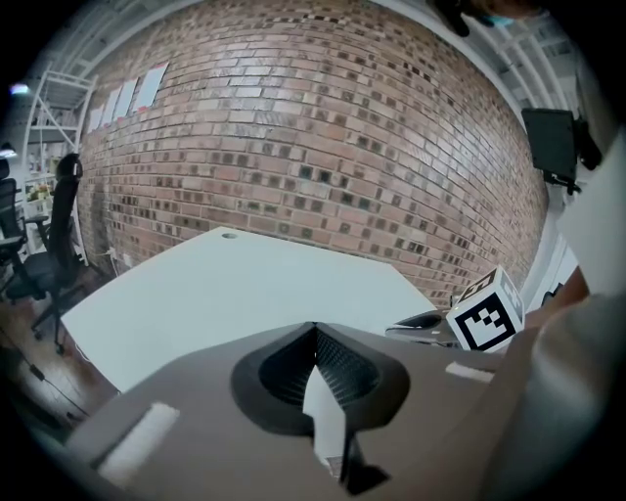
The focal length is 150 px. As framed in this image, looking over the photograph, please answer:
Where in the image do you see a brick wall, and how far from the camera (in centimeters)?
[323,147], 49.7 centimeters

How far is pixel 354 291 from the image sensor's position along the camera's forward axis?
0.367 metres

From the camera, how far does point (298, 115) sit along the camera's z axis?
449 millimetres

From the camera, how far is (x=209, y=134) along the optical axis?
445 mm

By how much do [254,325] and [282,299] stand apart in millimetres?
80

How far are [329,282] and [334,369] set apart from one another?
30.3 cm

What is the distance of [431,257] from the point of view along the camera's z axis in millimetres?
680

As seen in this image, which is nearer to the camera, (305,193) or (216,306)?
(216,306)

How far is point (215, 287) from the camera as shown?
9.83 inches

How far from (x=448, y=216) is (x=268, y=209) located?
0.894 metres

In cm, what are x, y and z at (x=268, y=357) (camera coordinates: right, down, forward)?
(-2.1, 5.1, 6.0)

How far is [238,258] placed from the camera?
37.3 centimetres

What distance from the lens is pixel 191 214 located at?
557 millimetres

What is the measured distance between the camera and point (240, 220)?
0.582m

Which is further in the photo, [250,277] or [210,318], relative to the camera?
[250,277]

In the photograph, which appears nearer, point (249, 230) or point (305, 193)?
point (305, 193)

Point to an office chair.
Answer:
[49, 244]

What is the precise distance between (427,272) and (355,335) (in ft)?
2.929

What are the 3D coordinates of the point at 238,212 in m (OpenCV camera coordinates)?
(-0.312, -0.157, 0.570)
